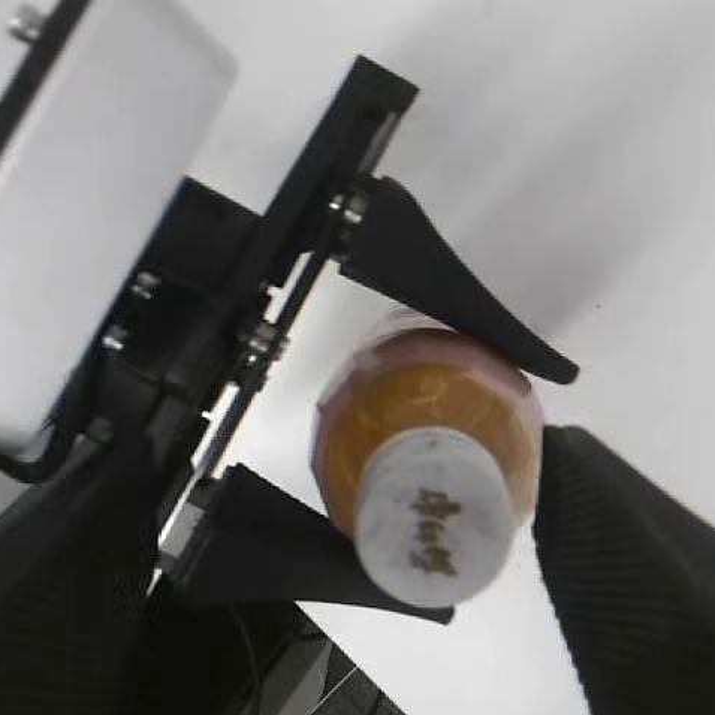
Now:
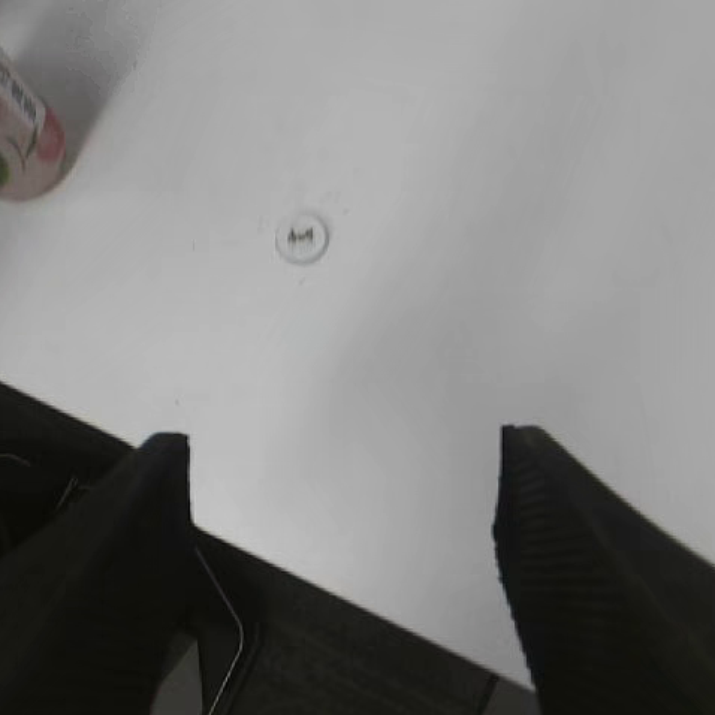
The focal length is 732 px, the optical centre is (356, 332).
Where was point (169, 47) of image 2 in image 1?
[623, 328]
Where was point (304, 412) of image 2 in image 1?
out of view
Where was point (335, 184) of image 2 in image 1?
out of view
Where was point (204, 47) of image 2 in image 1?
[667, 341]
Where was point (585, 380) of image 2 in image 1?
out of view
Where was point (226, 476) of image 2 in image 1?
out of view
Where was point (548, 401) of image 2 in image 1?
out of view
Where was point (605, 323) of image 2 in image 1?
out of view
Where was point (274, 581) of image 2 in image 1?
hidden
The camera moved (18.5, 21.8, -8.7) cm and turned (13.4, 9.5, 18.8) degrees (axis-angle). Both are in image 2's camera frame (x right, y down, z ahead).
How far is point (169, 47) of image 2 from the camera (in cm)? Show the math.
Same point in image 1: (623, 328)
Lens distortion: small
Corrected for the turn = (623, 328) rotated by (-13.4, -9.5, -18.8) degrees = (509, 431)
Shift in y = 431 - 47 = 384 px
Pixels from centre = 431 - 332 = 99 px
Depth = (focal length * move down - pixels from centre * move ahead) / shift = (732 * 21.8 - 99 * (-8.7)) / 384 = (15957.6 - (-861.3)) / 384 = 16818.9 / 384 = 43.8 cm
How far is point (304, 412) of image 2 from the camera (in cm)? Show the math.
Same point in image 1: out of view, so can't triangulate
Depth ≈ 41.4 cm
